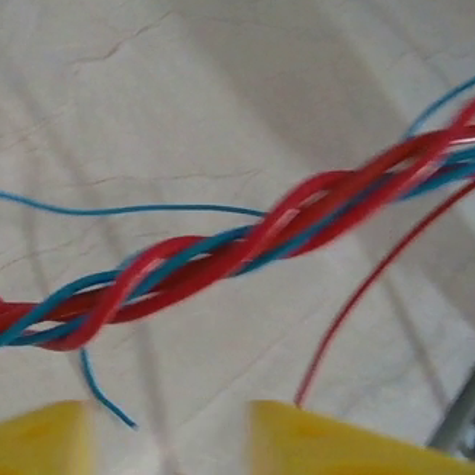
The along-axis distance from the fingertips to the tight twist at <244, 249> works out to 0.6 cm.
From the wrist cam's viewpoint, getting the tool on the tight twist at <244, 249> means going up.
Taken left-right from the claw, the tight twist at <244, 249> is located 1.1 cm right.
